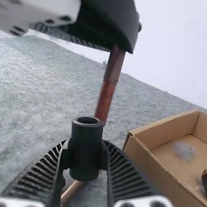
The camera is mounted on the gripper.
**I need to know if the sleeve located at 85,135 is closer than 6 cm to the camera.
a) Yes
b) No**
b) No

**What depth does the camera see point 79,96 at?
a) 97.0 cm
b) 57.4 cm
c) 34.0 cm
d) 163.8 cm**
c) 34.0 cm

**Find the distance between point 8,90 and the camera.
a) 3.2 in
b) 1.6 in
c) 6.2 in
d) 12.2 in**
d) 12.2 in

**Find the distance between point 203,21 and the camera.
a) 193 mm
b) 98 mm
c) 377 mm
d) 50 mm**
c) 377 mm

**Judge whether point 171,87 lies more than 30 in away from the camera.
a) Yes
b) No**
b) No

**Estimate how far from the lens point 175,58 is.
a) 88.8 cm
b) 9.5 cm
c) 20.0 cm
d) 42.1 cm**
d) 42.1 cm

